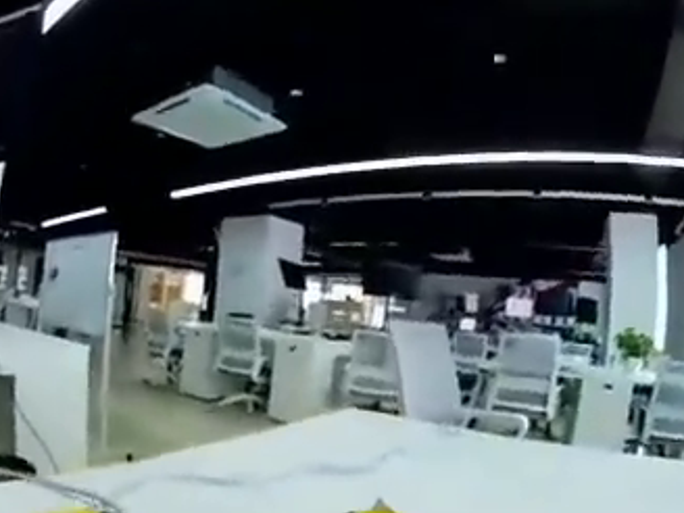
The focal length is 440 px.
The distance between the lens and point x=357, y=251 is 211 in.
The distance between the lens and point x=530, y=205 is 204 in.
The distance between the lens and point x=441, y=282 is 207 in.
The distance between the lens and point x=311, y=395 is 142 in.
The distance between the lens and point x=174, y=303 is 183 in.
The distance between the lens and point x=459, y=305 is 203 in.
